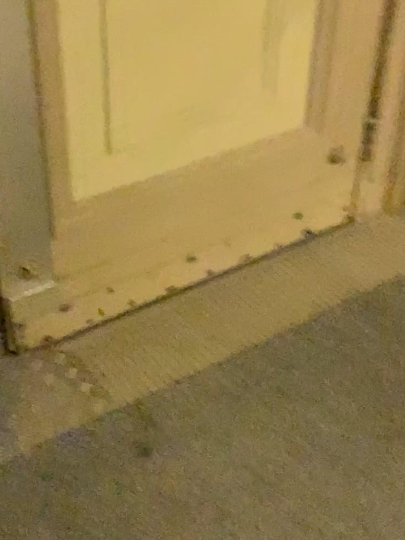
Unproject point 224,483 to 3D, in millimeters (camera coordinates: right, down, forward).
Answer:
(43, 434, 1815)

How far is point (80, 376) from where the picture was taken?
2039 mm

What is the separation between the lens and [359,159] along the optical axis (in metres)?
2.52

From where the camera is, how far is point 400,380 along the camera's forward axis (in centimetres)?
207

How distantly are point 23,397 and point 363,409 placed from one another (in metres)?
0.77

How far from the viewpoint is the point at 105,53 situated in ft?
5.95

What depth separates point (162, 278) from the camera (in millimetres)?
2258

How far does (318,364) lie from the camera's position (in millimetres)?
2107

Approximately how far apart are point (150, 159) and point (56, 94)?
0.34 metres

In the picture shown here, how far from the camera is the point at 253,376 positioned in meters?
2.07

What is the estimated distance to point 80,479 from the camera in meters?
1.81

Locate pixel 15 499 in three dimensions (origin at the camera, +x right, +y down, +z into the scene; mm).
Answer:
(-375, 459, 1756)

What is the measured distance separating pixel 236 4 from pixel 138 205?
1.72ft

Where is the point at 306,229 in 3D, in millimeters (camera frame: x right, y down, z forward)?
(298, -118, 2521)

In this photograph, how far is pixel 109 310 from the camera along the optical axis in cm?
219
